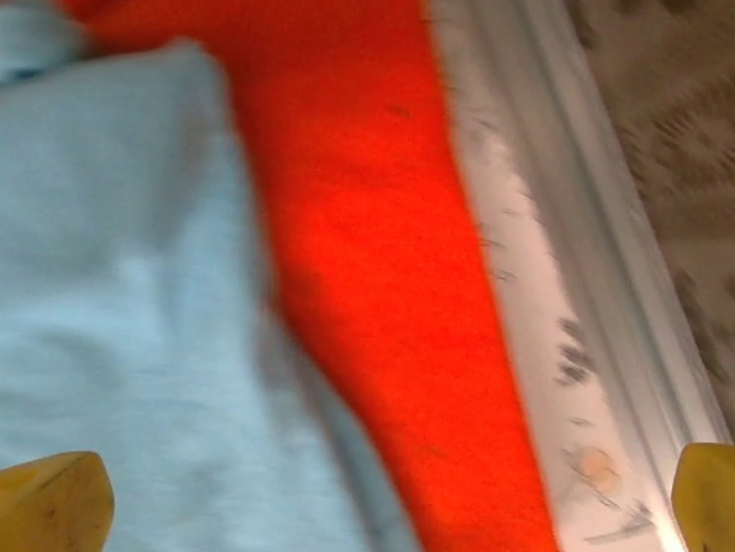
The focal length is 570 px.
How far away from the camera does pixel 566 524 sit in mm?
183

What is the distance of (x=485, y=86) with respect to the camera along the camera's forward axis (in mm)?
180

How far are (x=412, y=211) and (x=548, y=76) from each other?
4.01 inches

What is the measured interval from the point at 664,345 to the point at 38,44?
8.93 inches

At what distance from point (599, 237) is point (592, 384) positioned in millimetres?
67

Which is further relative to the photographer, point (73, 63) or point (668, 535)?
point (668, 535)

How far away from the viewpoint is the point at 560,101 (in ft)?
0.714

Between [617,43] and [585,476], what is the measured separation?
0.484 feet

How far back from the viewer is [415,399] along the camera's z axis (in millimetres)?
161

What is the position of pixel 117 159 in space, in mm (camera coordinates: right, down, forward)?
(-54, -25, 125)

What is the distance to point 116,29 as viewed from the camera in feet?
0.472

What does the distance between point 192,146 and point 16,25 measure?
0.044 meters

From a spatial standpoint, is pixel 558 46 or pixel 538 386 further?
pixel 558 46

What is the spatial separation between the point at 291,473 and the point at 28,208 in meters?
0.086

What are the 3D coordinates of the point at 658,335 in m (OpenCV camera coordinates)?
(0.115, 0.023, 0.222)

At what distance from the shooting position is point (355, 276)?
0.159m

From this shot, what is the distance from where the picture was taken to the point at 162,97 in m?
0.126

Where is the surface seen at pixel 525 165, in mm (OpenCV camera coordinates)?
(51, -36, 182)

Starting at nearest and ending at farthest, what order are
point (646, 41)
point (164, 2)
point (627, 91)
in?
point (164, 2)
point (646, 41)
point (627, 91)

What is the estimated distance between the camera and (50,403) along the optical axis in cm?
13.7

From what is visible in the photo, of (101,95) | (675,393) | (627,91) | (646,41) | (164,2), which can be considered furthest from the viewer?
(675,393)

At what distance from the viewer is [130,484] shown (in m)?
0.144
